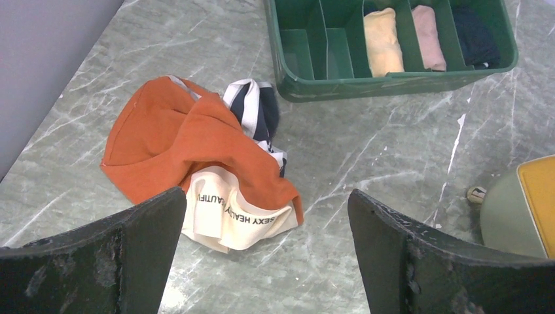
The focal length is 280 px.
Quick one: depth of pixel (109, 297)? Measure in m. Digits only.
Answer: 0.082
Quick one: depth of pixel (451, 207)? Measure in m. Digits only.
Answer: 0.395
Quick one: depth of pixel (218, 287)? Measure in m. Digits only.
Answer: 0.331
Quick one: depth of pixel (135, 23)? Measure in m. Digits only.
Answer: 0.368
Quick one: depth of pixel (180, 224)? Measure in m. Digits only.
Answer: 0.143
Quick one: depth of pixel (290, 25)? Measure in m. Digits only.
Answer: 0.387
